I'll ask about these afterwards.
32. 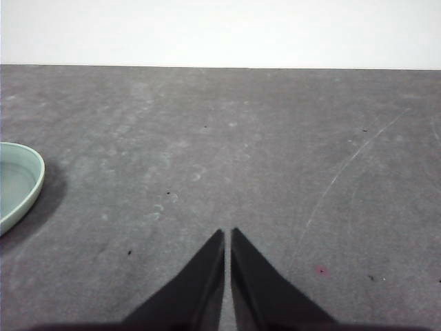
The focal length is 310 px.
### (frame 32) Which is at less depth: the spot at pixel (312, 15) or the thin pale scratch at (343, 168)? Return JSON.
{"answer": "thin pale scratch at (343, 168)"}

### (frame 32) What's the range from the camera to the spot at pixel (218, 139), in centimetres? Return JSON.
{"answer_cm": 43.1}

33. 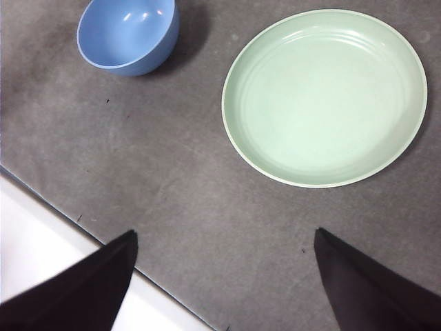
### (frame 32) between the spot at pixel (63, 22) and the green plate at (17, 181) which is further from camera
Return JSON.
{"answer": "spot at pixel (63, 22)"}

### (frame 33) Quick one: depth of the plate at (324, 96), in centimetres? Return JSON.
{"answer_cm": 34.1}

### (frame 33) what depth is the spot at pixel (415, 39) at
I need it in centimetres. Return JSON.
{"answer_cm": 33.4}

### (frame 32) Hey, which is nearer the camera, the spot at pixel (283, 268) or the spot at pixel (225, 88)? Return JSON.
{"answer": "spot at pixel (283, 268)"}

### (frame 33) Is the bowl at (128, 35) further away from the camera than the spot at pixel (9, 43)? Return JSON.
{"answer": false}

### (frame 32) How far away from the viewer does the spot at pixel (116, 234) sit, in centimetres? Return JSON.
{"answer_cm": 28.2}

